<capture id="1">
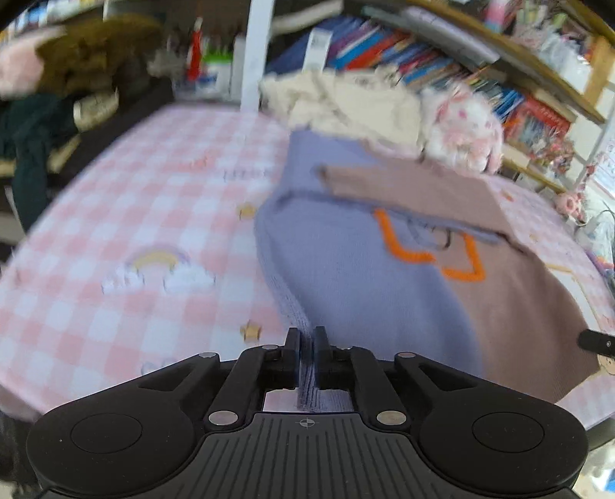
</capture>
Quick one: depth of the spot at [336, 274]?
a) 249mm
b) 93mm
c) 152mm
a

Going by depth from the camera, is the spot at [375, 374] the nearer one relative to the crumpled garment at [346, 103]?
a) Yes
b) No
a

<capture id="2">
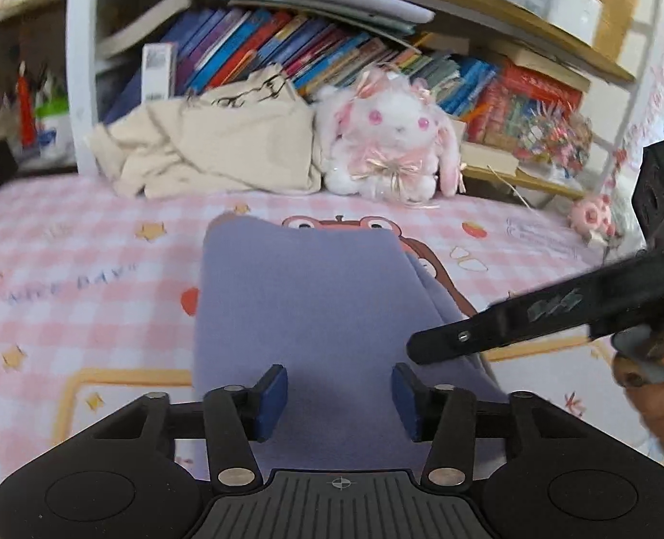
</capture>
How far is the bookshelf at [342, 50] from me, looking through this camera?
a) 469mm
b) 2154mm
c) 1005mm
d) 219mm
a

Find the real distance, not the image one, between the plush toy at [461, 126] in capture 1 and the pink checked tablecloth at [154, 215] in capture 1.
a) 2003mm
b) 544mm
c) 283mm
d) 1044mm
b

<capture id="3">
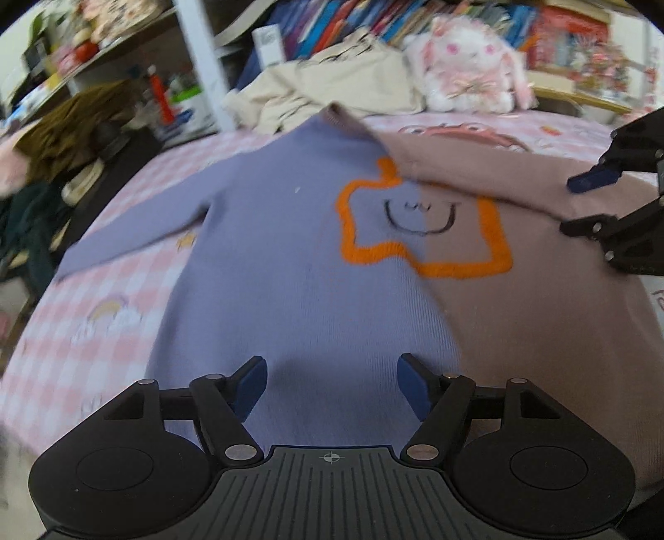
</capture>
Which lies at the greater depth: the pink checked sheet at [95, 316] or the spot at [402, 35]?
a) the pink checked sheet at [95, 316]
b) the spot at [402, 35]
b

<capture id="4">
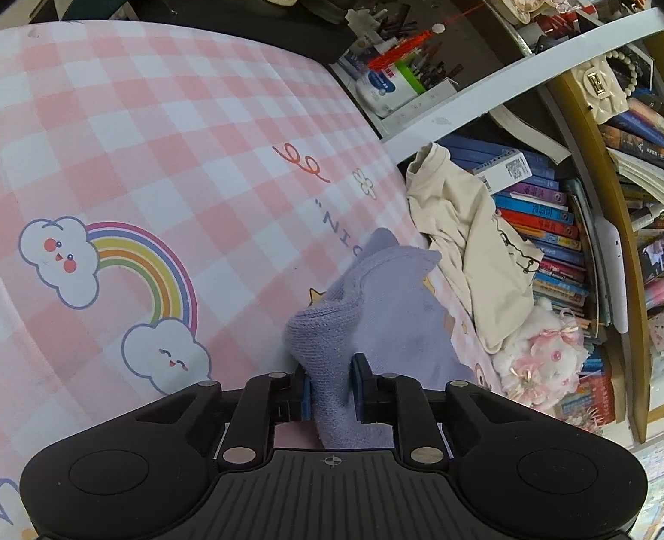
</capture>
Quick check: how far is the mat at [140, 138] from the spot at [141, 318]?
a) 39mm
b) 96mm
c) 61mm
b

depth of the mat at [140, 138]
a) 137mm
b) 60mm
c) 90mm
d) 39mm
a

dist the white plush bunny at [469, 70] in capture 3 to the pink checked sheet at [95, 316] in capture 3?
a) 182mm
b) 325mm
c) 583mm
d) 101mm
c

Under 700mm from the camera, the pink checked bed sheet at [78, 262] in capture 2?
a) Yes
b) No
a

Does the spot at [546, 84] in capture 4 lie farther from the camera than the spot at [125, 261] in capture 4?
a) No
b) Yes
b

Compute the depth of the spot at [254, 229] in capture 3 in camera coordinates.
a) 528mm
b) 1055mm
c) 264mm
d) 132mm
c

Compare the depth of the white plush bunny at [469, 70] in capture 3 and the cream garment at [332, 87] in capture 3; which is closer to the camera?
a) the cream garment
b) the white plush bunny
b

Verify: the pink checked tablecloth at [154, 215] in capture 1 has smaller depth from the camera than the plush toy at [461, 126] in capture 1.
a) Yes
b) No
a

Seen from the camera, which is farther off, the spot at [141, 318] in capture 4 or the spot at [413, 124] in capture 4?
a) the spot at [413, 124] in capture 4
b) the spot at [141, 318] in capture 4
a

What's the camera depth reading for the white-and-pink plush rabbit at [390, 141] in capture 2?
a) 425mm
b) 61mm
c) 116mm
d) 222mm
a

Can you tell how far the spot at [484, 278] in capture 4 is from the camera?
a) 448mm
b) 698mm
a

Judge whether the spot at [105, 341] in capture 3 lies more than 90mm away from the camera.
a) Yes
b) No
a

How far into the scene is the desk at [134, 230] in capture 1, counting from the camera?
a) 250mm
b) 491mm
a

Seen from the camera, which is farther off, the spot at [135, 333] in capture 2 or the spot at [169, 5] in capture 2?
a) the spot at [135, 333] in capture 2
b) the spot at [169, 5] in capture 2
b

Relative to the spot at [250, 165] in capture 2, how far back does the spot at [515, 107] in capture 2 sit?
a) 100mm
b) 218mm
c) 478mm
a

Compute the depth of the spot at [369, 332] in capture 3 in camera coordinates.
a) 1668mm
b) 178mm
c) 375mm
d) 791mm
b

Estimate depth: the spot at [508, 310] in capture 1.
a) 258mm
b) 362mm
a

